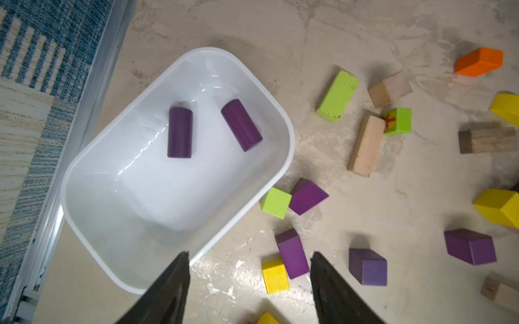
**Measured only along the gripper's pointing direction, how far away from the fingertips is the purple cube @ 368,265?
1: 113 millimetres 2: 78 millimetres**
2

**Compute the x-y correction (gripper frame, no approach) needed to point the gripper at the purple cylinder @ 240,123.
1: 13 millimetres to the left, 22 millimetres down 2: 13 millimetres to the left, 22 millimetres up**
2

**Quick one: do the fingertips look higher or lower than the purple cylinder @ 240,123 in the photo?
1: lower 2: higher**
1

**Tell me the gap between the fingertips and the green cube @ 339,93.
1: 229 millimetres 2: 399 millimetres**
1

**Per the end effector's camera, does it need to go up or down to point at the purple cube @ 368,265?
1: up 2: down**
2

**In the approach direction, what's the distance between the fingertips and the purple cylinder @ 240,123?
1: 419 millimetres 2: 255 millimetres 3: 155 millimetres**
3

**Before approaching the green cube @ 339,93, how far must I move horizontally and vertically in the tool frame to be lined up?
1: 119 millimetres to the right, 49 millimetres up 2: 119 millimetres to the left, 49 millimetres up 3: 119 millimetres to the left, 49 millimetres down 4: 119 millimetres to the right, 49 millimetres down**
1

